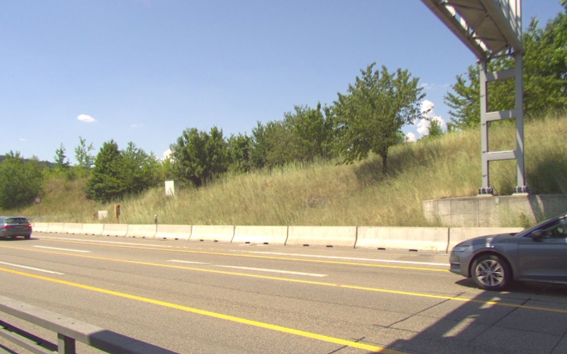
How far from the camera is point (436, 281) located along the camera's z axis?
9.47m

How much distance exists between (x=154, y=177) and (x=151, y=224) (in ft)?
104

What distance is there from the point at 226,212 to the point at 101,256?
11.7 metres

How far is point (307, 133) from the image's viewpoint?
99.1 feet

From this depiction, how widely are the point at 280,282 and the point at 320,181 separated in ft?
55.1

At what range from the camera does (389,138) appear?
2258 cm

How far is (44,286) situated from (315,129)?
2282cm

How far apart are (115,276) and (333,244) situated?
9.34 meters

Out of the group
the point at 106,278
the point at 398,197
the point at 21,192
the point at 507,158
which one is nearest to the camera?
the point at 106,278

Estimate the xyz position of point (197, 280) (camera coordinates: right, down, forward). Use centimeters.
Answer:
(-199, 233, 1006)

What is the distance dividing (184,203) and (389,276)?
25154 millimetres

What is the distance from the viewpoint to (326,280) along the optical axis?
9687 millimetres

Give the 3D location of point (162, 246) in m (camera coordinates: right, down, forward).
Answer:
(-6.19, 3.46, 22.32)

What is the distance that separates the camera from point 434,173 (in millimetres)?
21640

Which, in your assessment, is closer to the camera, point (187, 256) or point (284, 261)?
point (284, 261)

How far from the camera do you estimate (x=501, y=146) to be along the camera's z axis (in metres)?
21.4

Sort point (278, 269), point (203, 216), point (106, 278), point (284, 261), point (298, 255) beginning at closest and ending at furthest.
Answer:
point (106, 278) < point (278, 269) < point (284, 261) < point (298, 255) < point (203, 216)

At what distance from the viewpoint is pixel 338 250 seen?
17513 millimetres

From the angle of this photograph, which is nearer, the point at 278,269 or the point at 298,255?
the point at 278,269

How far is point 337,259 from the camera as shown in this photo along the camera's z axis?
47.5 ft

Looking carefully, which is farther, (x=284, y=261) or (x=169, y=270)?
(x=284, y=261)

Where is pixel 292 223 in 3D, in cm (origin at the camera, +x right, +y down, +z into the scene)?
(48, 235, 2303)

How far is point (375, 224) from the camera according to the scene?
19.3 metres
